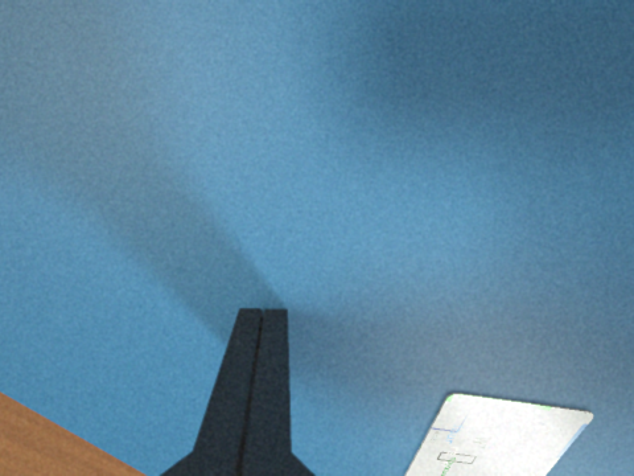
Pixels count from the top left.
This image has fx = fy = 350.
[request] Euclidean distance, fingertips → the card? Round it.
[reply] 10 centimetres
